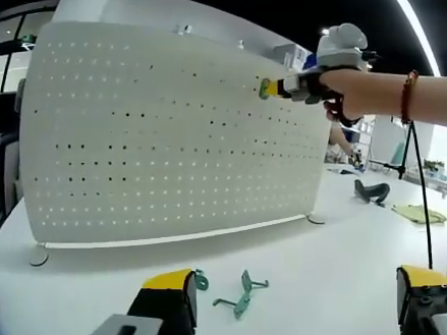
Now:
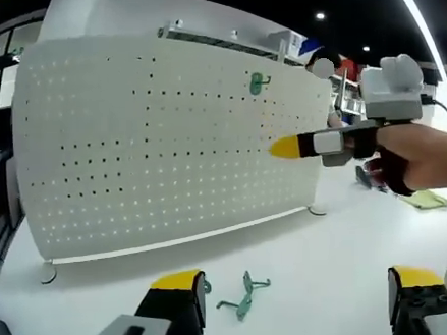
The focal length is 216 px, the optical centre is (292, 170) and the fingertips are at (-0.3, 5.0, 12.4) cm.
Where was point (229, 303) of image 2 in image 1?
[226, 301]
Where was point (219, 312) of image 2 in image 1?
[215, 309]
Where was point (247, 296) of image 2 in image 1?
[246, 295]
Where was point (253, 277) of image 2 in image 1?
[252, 277]
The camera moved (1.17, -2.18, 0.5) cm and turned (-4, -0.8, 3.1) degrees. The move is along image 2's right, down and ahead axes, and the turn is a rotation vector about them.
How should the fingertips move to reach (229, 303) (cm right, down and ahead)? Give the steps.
Same point in image 1: (226, 301)
Lens distortion: too large to triangulate
Depth by eye ≈ 25.3 cm
Right of the camera ≈ -8.9 cm
Down from the camera ≈ 18.8 cm
Offset = (right, down, depth) - fingertips = (-8.9, 18.8, 25.3) - (-0.3, 5.0, 12.4) = (-8.6, 13.8, 12.9) cm
Would the fingertips close on that exact spot? no
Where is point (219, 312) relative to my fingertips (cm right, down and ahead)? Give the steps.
Same point in image 1: (215, 309)
Lens distortion: too large to triangulate
Depth by eye ≈ 23.8 cm
Right of the camera ≈ -10.1 cm
Down from the camera ≈ 19.5 cm
Offset = (right, down, depth) - fingertips = (-10.1, 19.5, 23.8) - (-0.3, 5.0, 12.4) = (-9.8, 14.5, 11.4) cm
Would the fingertips close on that exact spot? no
